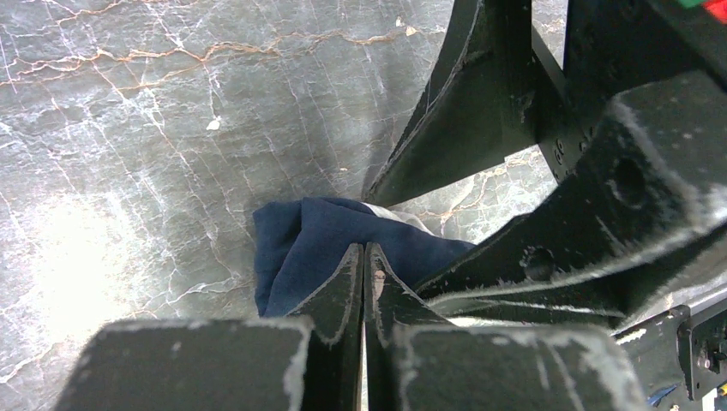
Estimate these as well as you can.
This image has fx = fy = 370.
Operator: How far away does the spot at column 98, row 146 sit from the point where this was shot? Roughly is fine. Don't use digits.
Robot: thirteen centimetres
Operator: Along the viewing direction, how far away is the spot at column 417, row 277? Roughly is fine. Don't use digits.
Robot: fifteen centimetres
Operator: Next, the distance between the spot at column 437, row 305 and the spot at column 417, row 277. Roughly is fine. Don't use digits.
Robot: three centimetres
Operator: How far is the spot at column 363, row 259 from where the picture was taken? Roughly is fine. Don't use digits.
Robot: thirteen centimetres
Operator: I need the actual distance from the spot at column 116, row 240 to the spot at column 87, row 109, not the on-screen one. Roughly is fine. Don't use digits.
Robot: five centimetres
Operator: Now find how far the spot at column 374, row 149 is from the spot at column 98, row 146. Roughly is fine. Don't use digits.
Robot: eleven centimetres
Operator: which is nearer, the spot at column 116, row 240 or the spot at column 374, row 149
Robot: the spot at column 116, row 240
